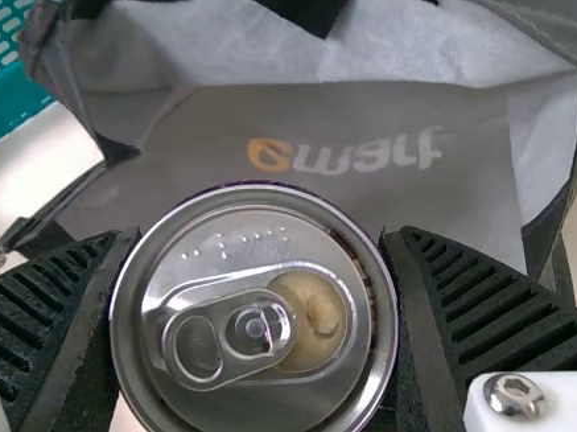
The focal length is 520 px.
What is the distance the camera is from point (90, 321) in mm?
88

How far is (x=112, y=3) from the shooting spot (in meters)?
0.23

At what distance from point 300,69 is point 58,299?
177mm

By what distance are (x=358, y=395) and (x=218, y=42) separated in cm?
18.7

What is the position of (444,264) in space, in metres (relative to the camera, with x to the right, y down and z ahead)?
(0.031, 0.010, 0.102)

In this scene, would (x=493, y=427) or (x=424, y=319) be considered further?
(x=424, y=319)

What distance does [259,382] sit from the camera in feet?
0.32

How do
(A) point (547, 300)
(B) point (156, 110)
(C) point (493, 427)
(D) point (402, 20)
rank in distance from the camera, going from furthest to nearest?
(B) point (156, 110), (D) point (402, 20), (A) point (547, 300), (C) point (493, 427)

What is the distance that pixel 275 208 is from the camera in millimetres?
100

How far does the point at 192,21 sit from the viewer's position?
0.23 metres

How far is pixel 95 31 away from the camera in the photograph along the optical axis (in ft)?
0.76

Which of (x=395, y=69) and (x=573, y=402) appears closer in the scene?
(x=573, y=402)

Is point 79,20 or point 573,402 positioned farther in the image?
point 79,20

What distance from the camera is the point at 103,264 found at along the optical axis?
0.10 m

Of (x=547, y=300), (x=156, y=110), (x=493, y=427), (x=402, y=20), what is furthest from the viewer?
(x=156, y=110)

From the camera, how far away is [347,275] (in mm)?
98

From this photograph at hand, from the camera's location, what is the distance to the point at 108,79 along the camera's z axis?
0.25 meters

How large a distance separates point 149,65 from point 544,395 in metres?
0.24

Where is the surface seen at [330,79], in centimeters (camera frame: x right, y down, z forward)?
(2.0, -6.4, 24.2)

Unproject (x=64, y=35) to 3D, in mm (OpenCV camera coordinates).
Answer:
(-91, -73, 209)

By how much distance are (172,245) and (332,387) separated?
0.133ft

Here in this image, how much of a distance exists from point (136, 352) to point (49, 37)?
16.5 cm

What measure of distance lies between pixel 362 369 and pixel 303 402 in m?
0.01
